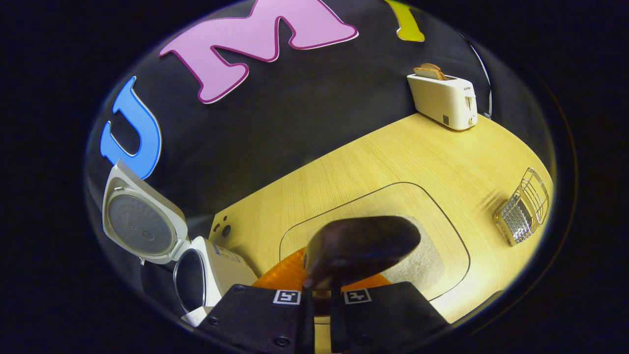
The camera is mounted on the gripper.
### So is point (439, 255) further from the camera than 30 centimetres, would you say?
no

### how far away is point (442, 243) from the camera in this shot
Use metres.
Around 0.180 metres.

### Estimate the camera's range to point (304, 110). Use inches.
Looks like 13.3 inches.

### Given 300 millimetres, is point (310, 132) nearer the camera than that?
no

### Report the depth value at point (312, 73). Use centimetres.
I'd say 26.3 centimetres.

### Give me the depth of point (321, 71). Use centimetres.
Around 26.3 centimetres.

